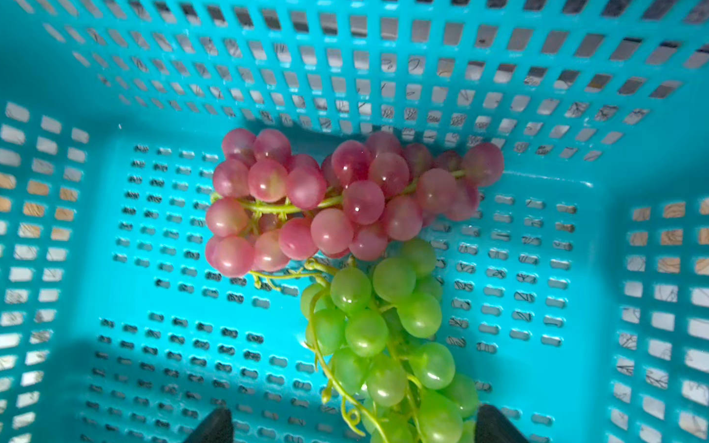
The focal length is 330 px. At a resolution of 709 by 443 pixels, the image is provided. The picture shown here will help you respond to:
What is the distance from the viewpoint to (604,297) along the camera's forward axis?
0.161m

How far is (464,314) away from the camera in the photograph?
0.169 m

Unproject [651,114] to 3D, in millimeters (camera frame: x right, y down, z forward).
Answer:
(118, -40, 135)

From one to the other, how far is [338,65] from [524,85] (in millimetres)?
74

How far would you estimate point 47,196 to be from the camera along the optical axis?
0.175m

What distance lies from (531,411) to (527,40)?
0.509 feet

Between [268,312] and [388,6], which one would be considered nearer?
[388,6]

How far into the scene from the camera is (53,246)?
17.9 cm

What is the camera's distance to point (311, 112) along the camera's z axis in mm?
166

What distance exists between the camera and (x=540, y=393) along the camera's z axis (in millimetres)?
160

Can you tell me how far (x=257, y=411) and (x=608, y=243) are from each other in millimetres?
199

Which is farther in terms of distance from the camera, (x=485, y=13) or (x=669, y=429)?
(x=669, y=429)

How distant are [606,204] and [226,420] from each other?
7.45 inches

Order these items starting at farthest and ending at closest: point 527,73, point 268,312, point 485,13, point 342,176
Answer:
point 268,312 > point 342,176 > point 527,73 > point 485,13

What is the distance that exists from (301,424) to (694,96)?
212 millimetres

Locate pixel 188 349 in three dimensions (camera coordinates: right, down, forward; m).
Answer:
(-0.095, 0.068, 0.182)

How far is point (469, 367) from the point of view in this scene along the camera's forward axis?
0.165 meters

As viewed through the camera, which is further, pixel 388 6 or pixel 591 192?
pixel 591 192

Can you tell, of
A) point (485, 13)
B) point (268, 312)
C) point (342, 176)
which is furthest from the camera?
point (268, 312)

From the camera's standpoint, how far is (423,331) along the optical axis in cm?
14.0

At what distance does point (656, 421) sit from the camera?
5.17 inches

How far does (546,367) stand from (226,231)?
0.168 metres

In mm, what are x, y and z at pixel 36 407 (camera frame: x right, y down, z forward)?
(-176, 96, 173)
